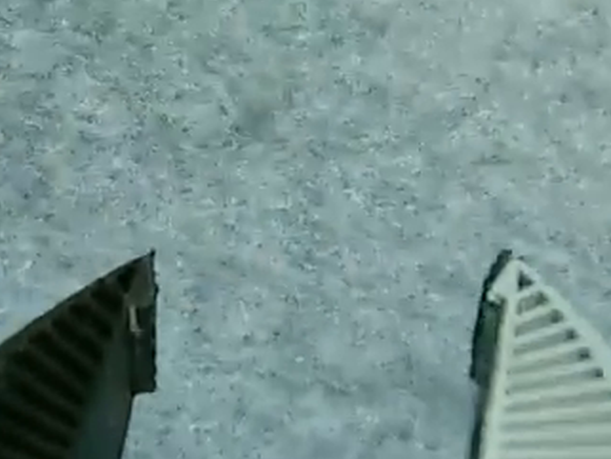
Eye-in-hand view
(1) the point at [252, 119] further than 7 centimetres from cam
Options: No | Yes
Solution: Yes
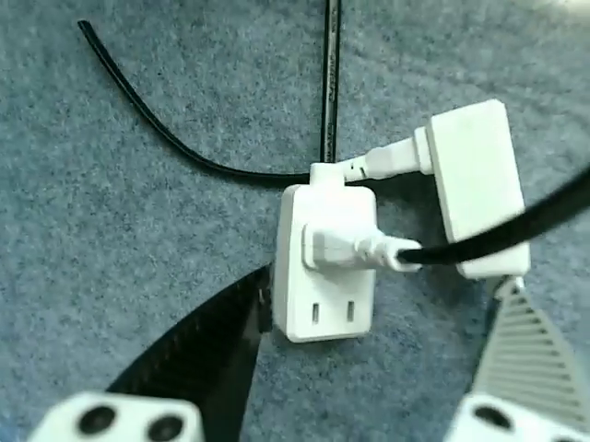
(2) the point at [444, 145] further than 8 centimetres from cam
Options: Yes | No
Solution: Yes
